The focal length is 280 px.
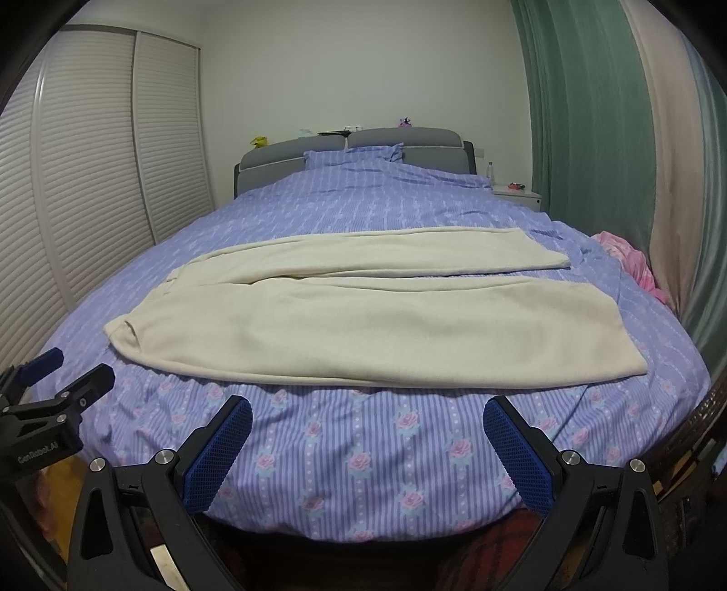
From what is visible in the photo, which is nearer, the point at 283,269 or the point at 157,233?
the point at 283,269

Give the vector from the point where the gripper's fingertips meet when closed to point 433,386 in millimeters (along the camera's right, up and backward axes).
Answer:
(68, -42, -154)

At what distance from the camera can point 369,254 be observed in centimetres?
53.3

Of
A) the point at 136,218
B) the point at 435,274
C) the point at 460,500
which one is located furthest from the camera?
the point at 136,218

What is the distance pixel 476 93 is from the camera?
160.8 centimetres

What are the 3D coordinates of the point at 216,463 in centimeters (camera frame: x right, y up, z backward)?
(-5.1, -5.1, -7.4)

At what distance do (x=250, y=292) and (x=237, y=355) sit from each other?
0.482ft

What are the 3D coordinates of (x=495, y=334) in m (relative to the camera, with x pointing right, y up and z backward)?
(0.163, -0.029, -0.329)

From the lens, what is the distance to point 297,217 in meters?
0.863

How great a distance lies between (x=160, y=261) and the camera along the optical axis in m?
0.733

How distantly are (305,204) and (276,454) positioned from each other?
975 millimetres

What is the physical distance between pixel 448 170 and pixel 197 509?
2.068 m

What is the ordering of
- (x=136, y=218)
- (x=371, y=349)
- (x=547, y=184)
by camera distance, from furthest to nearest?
(x=547, y=184), (x=136, y=218), (x=371, y=349)

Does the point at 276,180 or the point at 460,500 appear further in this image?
the point at 276,180

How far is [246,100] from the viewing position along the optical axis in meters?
1.731

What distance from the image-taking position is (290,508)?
217mm

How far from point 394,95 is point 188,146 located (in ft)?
5.783

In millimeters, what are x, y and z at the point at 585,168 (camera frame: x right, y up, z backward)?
(1256, 829, -1086)

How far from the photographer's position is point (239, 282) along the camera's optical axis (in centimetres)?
48.8

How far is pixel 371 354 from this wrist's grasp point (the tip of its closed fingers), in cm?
19.0

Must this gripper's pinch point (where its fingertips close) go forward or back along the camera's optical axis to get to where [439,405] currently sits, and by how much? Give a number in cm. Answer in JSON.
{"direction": "forward", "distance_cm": 14.1}

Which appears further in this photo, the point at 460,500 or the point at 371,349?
the point at 371,349

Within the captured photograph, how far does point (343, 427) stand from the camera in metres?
0.265

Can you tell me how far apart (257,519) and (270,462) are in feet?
0.229

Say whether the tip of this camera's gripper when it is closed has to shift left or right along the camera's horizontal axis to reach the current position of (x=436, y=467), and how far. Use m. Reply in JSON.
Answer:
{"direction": "right", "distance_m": 0.063}

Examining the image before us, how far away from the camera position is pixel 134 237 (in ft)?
4.322

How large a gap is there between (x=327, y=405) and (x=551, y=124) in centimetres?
214.4
